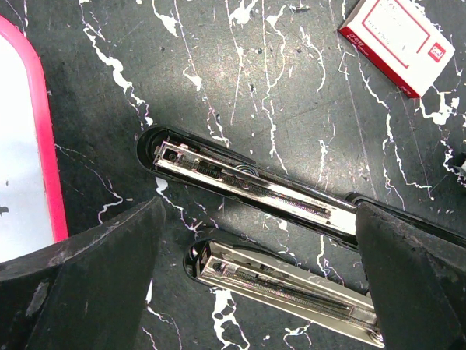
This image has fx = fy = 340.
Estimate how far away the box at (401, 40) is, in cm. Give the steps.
Real size ≈ 7.0 cm
Opposite edges: (359, 1), (439, 75)
Size in the image = sqrt((439 - 359)^2 + (75 - 1)^2) = 109 px
Depth = focal length * real size / size in the image = 340 * 7.0 / 109 = 21.8 cm
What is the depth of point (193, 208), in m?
0.206
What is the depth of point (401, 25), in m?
0.205
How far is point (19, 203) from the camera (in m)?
0.132
